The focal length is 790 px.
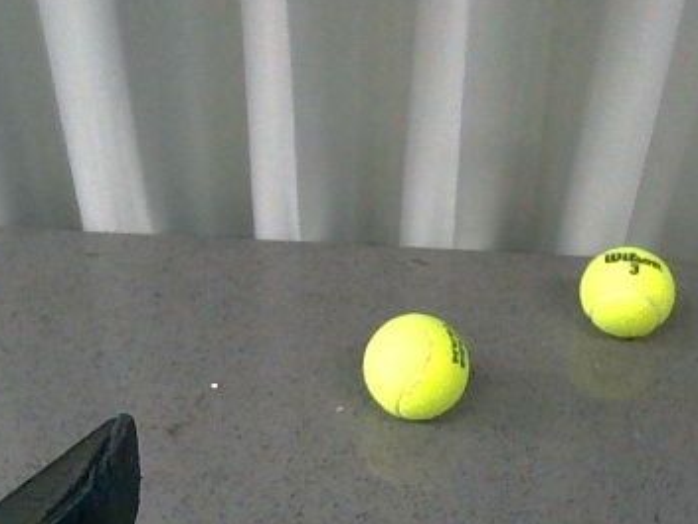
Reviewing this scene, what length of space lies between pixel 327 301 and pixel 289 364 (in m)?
0.09

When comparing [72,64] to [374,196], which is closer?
[72,64]

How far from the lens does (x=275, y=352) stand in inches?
22.29

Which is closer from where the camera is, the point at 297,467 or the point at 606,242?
the point at 297,467

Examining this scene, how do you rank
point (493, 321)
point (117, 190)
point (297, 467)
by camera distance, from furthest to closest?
point (117, 190)
point (493, 321)
point (297, 467)

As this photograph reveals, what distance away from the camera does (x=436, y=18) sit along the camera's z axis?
606 millimetres

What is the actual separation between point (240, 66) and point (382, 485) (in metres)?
0.36

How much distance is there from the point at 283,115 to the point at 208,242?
0.14 metres

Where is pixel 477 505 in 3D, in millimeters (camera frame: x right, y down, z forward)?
(74, 139, 445)

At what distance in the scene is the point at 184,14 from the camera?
640 millimetres

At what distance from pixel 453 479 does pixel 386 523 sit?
53 millimetres

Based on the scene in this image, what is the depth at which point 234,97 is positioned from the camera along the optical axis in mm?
669

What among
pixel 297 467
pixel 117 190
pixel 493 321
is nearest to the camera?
pixel 297 467

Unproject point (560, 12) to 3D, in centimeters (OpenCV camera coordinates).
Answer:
(16.6, -19.5, 61.6)

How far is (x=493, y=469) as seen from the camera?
0.47m

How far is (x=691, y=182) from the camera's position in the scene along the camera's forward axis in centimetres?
67.7

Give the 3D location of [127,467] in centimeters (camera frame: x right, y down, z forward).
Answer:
(-2.7, 2.5, 9.7)

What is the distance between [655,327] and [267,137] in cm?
34.5

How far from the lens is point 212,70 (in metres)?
0.66

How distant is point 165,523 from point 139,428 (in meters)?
0.08

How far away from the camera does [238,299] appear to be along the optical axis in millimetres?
626

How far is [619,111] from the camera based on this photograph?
63.8 cm

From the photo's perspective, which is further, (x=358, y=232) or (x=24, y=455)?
(x=358, y=232)
